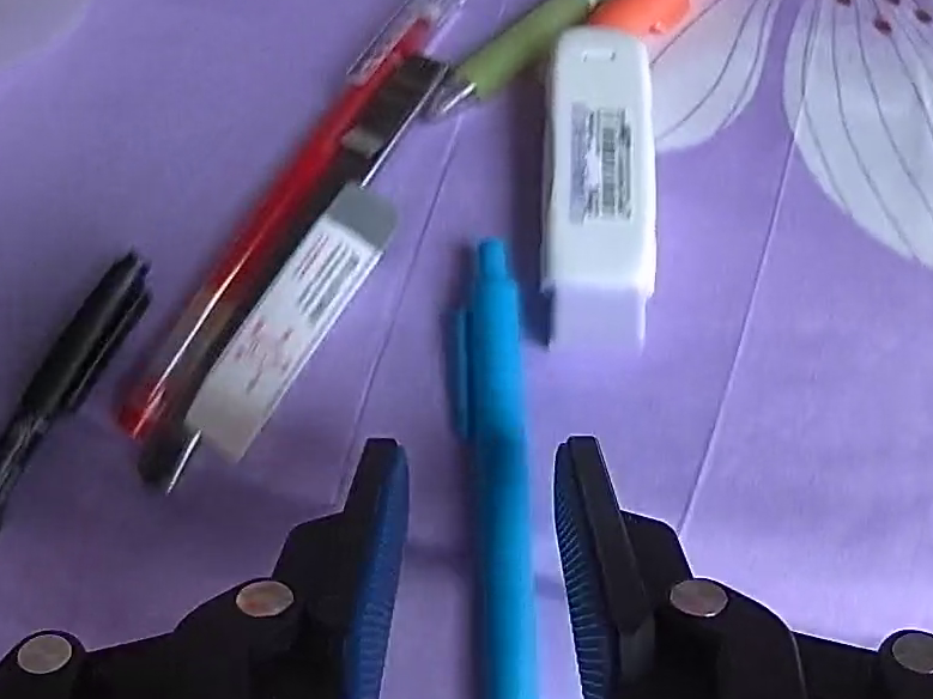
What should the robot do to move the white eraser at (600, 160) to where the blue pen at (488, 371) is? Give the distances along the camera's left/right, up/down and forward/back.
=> Left 0.025 meters, then down 0.045 meters, then back 0.009 meters.
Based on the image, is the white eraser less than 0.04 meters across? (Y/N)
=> Y.
